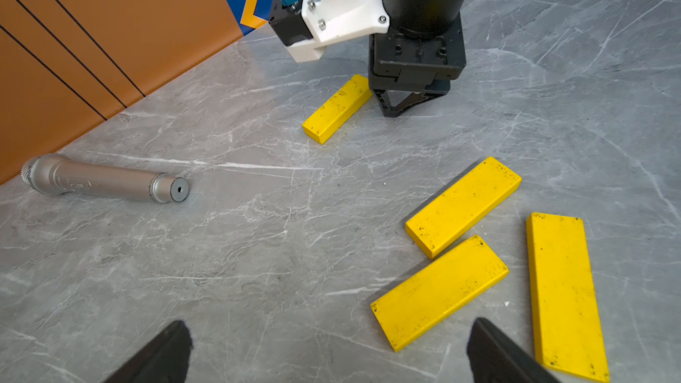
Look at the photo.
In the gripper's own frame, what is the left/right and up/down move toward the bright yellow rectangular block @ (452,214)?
Right by 9.3 centimeters; down by 4.0 centimeters

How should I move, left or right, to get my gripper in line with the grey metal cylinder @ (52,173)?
Left

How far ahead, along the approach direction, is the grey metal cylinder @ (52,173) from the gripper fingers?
24.5 centimeters

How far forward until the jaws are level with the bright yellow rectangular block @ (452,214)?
12.0 centimeters

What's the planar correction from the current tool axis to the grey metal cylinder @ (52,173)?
Left by 33.4 centimeters; down by 7.1 centimeters

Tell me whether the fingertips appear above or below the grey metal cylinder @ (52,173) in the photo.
Below

